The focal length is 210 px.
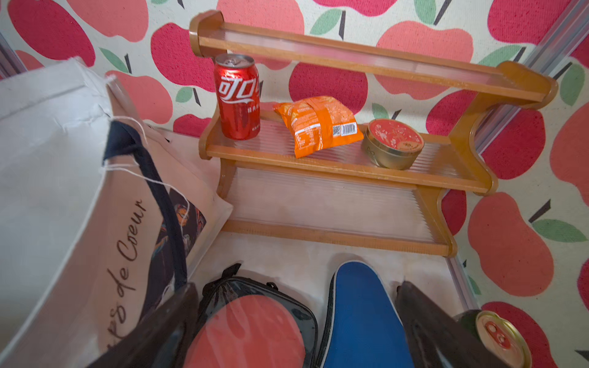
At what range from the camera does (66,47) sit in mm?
546

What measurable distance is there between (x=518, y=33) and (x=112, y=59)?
89.5 cm

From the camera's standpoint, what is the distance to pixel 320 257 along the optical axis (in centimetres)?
40.6

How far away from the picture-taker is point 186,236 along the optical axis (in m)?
0.275

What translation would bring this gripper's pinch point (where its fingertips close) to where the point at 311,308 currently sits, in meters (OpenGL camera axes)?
(0.026, -0.150, -0.248)

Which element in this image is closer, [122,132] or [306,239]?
[122,132]

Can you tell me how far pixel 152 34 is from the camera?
48.8 centimetres

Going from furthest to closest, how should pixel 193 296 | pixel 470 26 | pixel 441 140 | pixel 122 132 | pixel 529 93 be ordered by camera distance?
pixel 441 140, pixel 470 26, pixel 529 93, pixel 122 132, pixel 193 296

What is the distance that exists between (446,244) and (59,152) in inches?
25.54

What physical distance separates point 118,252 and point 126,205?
39 millimetres

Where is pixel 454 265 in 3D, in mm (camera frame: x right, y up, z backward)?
(332, -167, -428)

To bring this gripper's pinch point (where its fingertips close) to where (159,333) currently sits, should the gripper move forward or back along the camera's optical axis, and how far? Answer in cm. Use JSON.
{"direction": "back", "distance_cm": 2.4}

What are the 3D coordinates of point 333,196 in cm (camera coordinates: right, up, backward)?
(9.5, -4.0, -51.2)

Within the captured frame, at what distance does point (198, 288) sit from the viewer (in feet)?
1.127

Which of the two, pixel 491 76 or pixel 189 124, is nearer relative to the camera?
pixel 491 76

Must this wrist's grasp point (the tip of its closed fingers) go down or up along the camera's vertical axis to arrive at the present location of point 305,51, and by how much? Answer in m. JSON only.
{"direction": "up", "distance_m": 0.215}

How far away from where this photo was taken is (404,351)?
0.284 meters

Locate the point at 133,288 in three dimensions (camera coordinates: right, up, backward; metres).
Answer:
(-0.138, -0.087, -0.175)

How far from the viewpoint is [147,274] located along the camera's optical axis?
19.1 cm

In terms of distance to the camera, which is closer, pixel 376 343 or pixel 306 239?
pixel 376 343

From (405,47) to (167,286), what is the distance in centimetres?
53.9

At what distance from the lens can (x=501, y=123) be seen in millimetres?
439

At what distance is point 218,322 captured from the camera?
11.42 inches

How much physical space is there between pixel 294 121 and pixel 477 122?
34.5 cm

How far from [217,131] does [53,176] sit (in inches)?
8.02

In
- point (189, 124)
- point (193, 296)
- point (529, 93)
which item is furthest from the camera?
point (189, 124)

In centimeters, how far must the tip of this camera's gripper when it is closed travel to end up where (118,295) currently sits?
15.7
